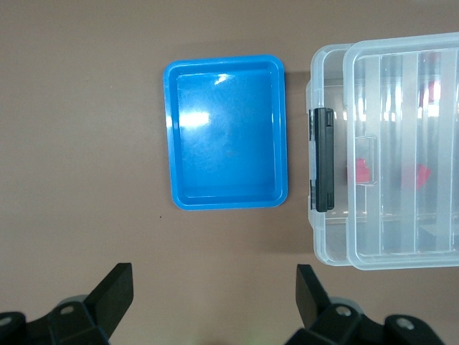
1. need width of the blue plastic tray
approximately 26.4cm
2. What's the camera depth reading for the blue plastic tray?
approximately 63.3cm
